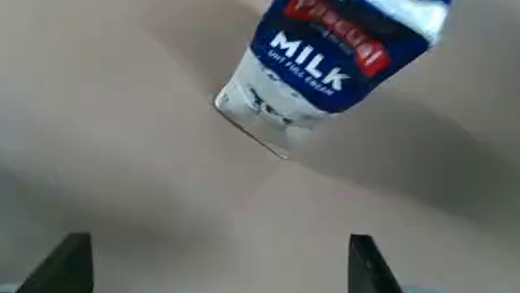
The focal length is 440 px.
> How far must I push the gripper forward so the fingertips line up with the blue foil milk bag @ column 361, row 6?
~3.7 cm
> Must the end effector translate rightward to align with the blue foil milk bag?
yes
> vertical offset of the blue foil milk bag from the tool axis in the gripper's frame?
8.5 cm up
